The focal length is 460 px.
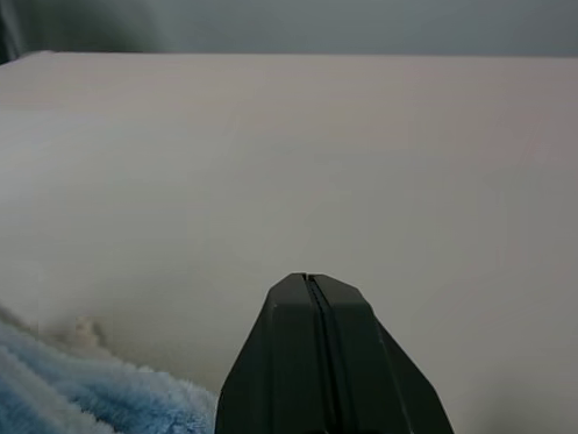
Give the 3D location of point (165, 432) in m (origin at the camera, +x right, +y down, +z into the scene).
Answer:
(-0.026, 0.045, 0.092)

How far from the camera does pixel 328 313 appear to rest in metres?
0.073

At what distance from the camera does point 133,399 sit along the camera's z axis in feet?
0.317

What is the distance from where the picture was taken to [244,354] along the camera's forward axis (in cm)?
7.1

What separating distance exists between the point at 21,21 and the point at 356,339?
105.6 centimetres

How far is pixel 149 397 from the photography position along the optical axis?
0.318 ft

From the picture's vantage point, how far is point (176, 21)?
83.4cm

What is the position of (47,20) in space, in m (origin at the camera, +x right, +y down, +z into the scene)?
(-0.469, -0.382, 0.871)

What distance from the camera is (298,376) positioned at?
0.062m

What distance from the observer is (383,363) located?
0.216 ft

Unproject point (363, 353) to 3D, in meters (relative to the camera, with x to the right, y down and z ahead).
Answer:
(0.011, 0.020, 0.066)

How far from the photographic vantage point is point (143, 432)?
92 mm

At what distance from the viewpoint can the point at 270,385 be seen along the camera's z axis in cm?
6.1

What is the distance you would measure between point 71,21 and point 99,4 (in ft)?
0.236

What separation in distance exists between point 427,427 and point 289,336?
0.073 feet
